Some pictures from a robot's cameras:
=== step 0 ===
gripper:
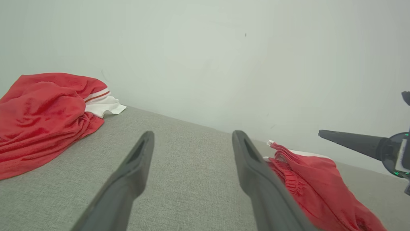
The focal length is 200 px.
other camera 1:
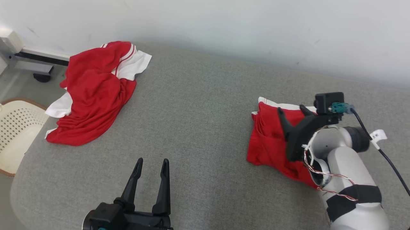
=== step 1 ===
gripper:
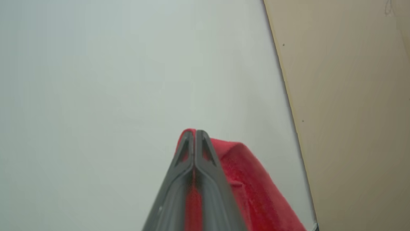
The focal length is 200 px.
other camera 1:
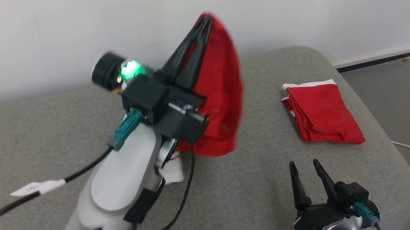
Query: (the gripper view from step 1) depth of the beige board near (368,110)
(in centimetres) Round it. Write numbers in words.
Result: Seventy-five centimetres
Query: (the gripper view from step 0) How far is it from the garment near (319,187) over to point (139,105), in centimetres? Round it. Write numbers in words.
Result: Fifty-six centimetres
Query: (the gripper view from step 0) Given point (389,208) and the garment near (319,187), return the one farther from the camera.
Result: Point (389,208)
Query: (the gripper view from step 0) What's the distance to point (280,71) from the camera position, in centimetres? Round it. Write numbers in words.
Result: Sixty-one centimetres
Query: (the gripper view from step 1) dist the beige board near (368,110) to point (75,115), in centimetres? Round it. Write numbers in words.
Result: Ninety-four centimetres
